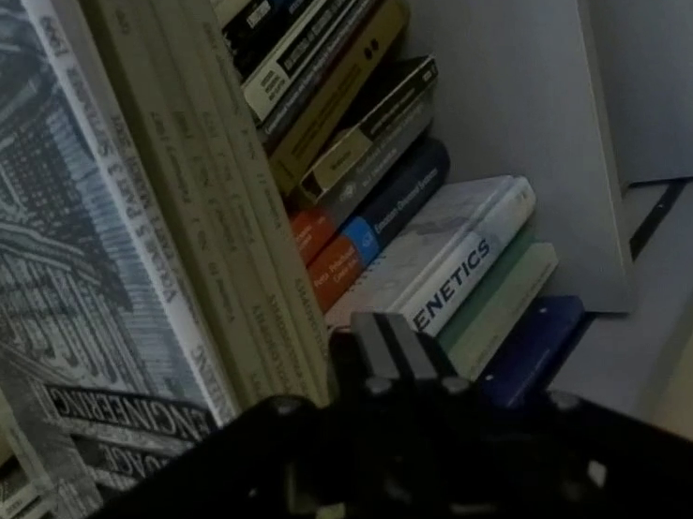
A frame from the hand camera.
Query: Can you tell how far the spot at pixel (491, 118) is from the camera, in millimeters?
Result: 577
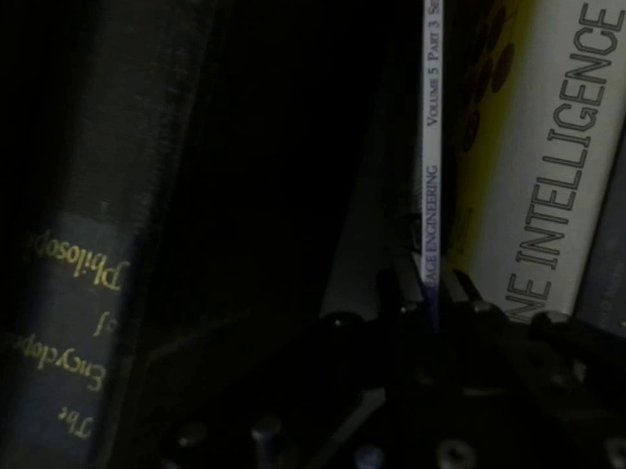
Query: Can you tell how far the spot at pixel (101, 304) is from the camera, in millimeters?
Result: 117
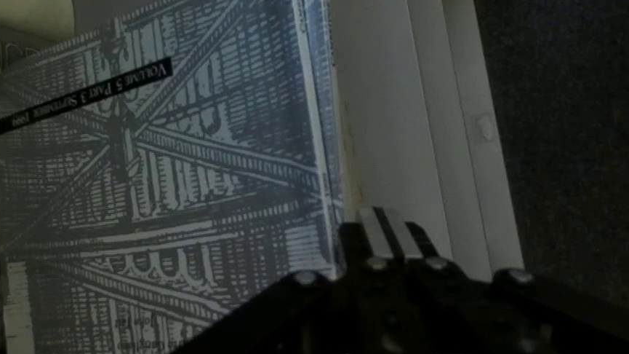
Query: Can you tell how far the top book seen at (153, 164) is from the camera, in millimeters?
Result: 197
